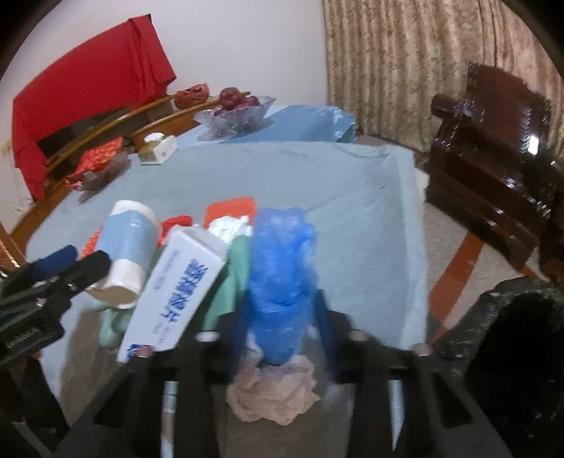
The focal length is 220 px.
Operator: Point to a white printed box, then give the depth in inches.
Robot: x=180, y=292, 4.3 inches
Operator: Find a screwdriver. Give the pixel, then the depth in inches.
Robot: I can't find the screwdriver in this picture.
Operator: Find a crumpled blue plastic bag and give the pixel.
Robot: x=282, y=268
